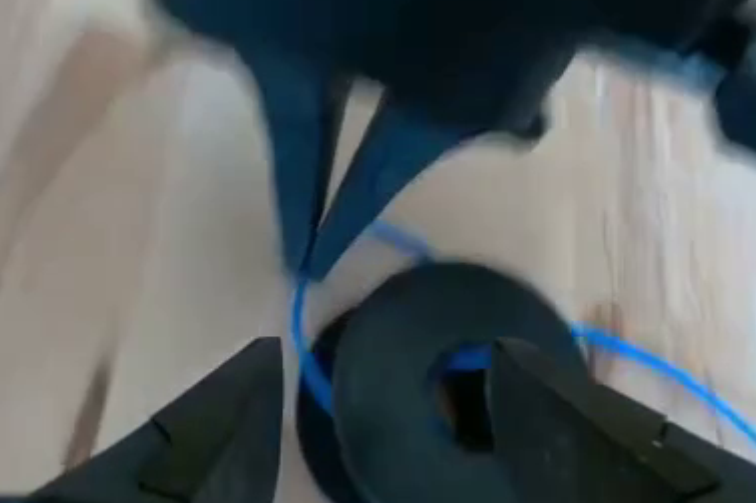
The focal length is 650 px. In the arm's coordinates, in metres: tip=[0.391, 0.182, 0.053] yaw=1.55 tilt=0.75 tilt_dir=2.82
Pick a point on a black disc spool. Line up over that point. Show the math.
Black disc spool: at (400, 455)
Spot straight below the gripper: (320, 411)
Error right in the picture ≈ 0.017 m
Error up in the picture ≈ -0.010 m
Picture right, in the arm's axes = (cos(yaw), sin(yaw)) = (cos(1.55), sin(1.55)) = (0.021, 1.000)
Picture up, in the arm's axes = (-sin(yaw), cos(yaw)) = (-1.000, 0.021)
Move = error right × picture right + error up × picture up = 0.017 × (0.021, 1.000) + (-0.010) × (-1.000, 0.021) = (0.010, 0.017) m
Goal = tip + move = (0.391, 0.182) + (0.010, 0.017) = (0.401, 0.199) m
Distance to move = √(0.010² + 0.017²) = 0.01972 m
Lined up before moving (within 0.02 m)? 0.01972 < 0.02, so yes
